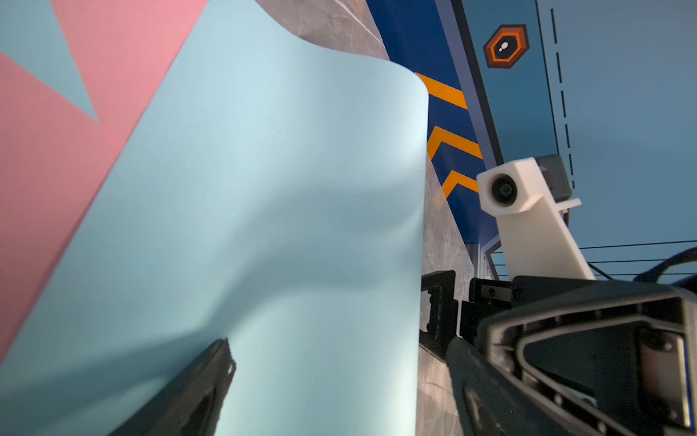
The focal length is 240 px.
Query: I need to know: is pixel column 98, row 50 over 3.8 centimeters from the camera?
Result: Yes
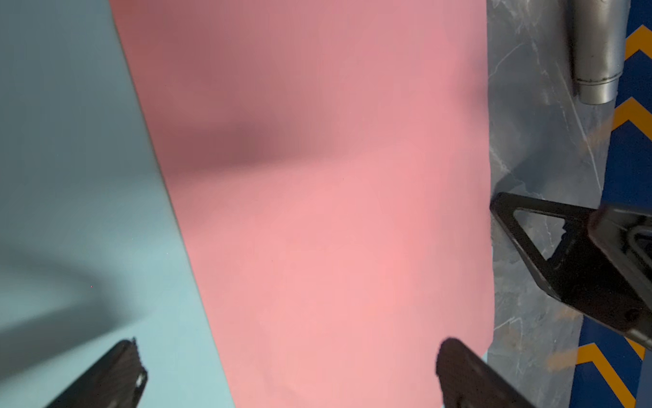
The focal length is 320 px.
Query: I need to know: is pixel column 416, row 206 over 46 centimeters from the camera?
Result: No
